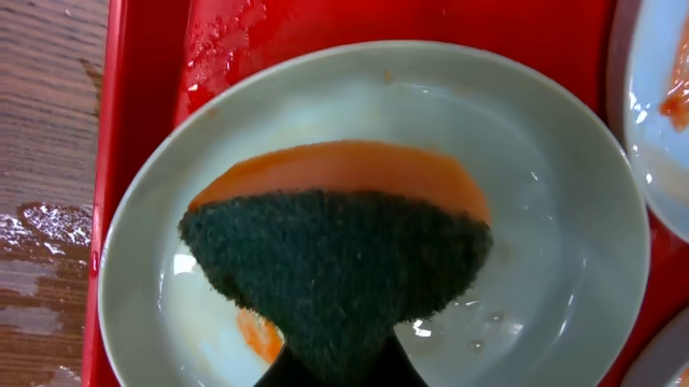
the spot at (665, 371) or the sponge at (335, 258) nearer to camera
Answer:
the sponge at (335, 258)
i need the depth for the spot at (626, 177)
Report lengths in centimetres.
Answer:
about 10.5 cm
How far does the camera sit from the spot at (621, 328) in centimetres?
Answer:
about 12.9 cm
